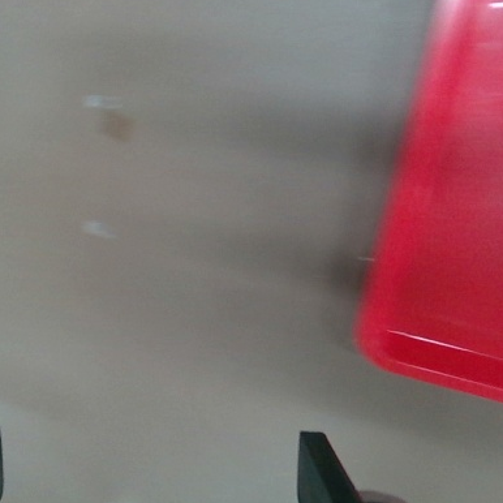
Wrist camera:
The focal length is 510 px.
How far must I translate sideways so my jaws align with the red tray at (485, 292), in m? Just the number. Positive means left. -0.259
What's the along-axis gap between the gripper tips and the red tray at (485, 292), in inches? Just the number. 9.9
